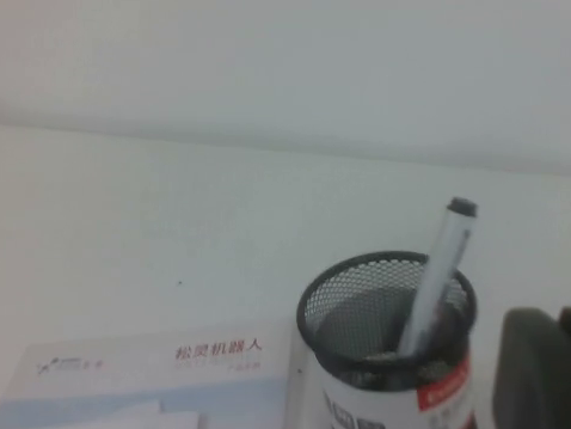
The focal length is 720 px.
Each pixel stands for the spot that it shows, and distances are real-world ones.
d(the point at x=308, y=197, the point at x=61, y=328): 26 centimeters
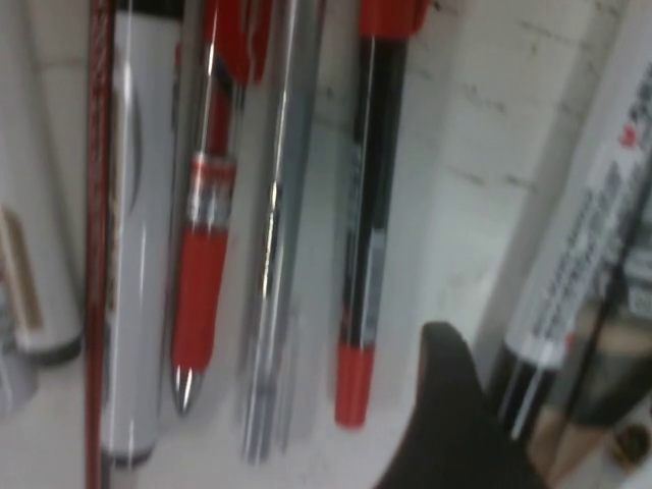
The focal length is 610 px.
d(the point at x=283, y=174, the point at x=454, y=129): 5 centimeters
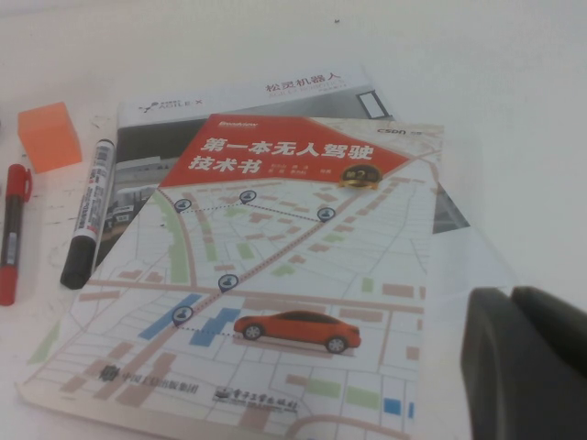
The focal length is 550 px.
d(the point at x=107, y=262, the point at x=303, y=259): 11 centimeters
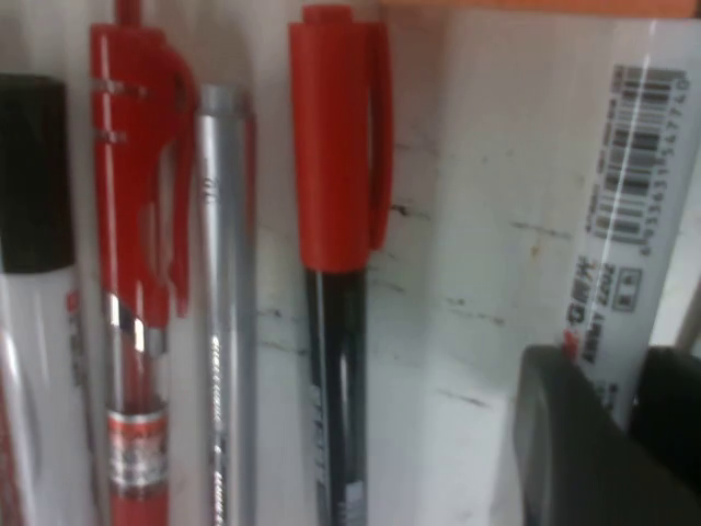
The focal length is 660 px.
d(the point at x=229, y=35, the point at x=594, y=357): 8 centimeters
